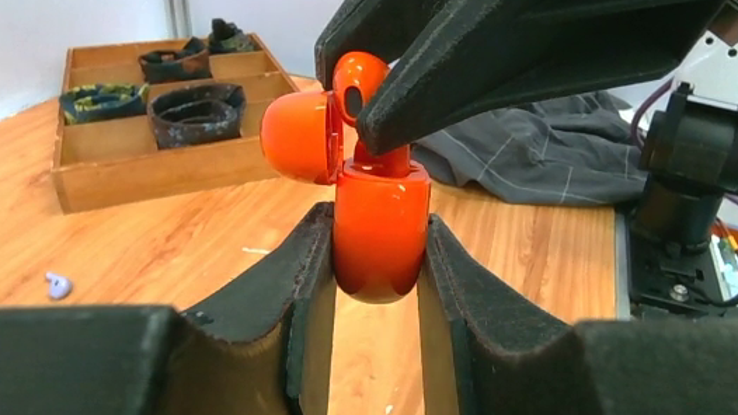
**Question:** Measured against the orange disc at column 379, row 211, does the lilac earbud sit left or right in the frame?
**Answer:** Left

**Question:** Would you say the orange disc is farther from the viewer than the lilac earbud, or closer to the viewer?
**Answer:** Closer

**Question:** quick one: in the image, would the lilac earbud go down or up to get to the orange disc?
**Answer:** Up

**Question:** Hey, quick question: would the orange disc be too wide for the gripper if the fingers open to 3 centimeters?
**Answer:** No

